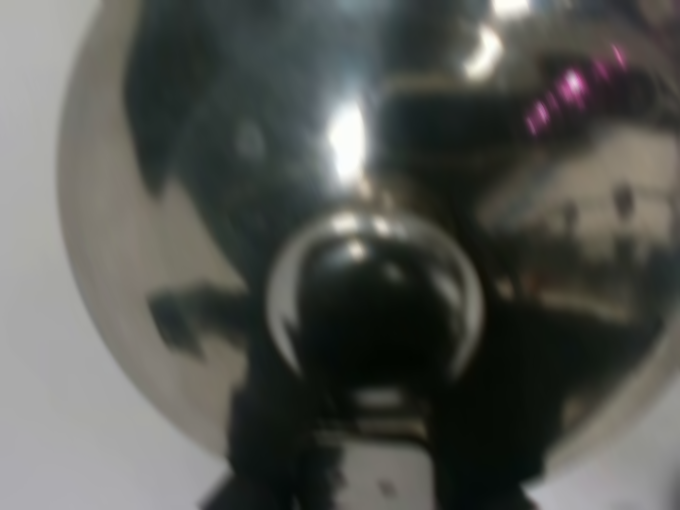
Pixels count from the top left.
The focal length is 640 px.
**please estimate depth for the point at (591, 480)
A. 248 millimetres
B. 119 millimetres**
A

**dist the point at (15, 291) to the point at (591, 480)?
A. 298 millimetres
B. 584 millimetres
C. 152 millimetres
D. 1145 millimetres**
A

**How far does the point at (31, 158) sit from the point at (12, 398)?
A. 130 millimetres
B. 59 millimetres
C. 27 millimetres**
A

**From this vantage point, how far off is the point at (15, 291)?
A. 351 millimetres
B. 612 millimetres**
A

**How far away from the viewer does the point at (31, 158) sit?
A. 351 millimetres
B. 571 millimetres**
A

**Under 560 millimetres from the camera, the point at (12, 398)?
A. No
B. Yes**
B

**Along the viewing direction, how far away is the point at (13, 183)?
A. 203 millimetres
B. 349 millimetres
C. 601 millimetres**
B

